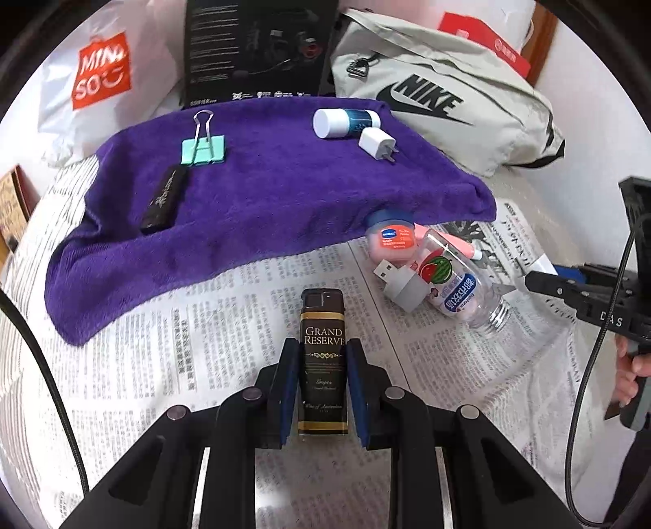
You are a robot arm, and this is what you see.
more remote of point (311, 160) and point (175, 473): point (311, 160)
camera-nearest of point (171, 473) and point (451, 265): point (171, 473)
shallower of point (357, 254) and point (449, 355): point (449, 355)
